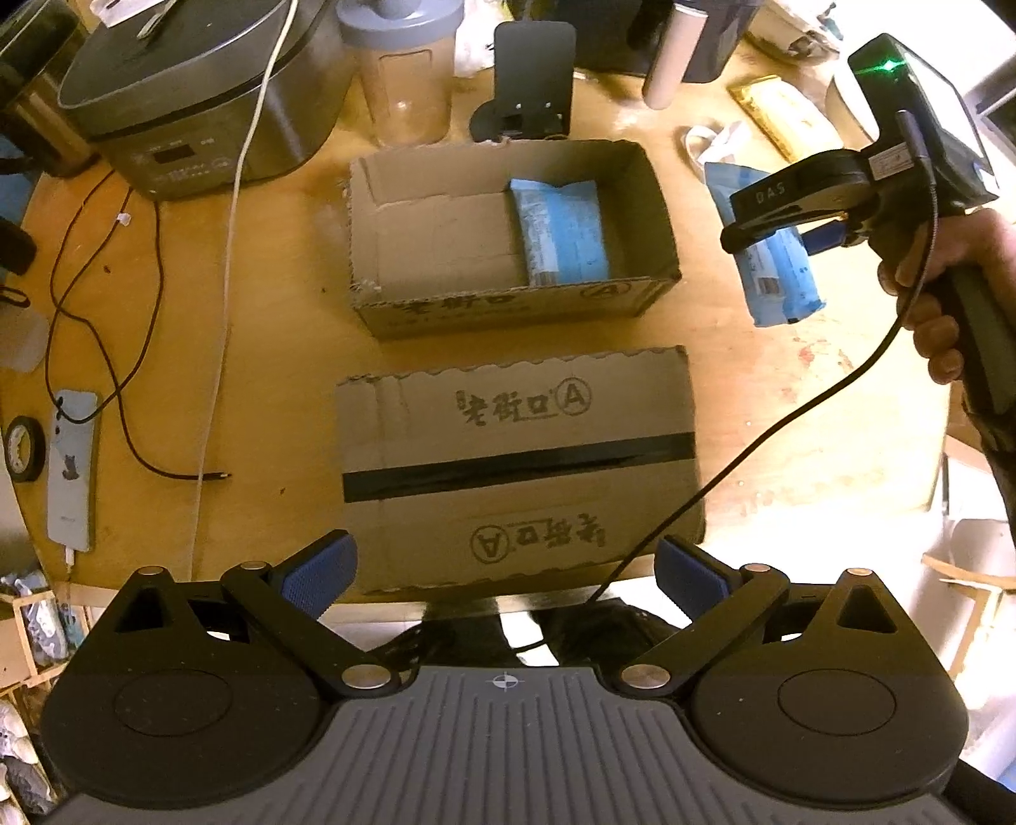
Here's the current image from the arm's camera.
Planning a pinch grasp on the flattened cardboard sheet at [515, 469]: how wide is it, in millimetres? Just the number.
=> 125
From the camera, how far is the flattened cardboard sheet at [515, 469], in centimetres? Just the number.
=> 27.7
